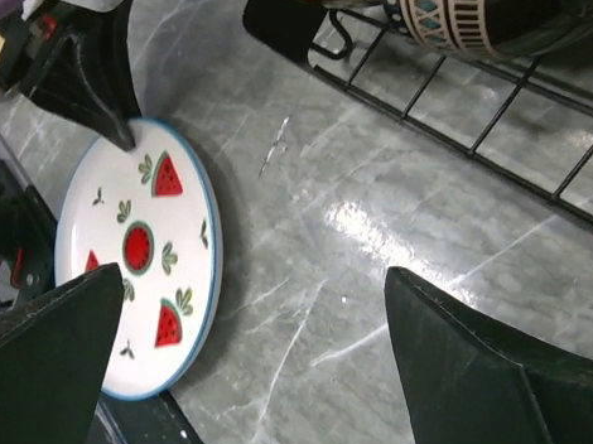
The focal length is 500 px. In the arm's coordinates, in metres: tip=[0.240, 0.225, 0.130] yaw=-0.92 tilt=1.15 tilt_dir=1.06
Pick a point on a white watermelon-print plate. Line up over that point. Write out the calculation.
White watermelon-print plate: pixel (139, 207)
Where the gripper would land: (424, 277)
Offset right in the picture ~ -0.223 m
Offset up in the picture ~ 0.053 m
Picture right, in the arm's axes = (cos(yaw), sin(yaw)) = (cos(-0.92), sin(-0.92)) = (0.606, -0.796)
Picture up, in the arm's axes = (-sin(yaw), cos(yaw)) = (0.796, 0.606)
Move = offset right * picture right + offset up * picture up = -0.223 * (0.606, -0.796) + 0.053 * (0.796, 0.606) = (-0.093, 0.210) m
New position = tip + move = (0.240, 0.225) + (-0.093, 0.210) = (0.147, 0.435) m
Length of the move = sqrt((-0.093)**2 + 0.210**2) = 0.230 m
Lined up before moving (within 0.02 m)? 0.230 >= 0.02, so no
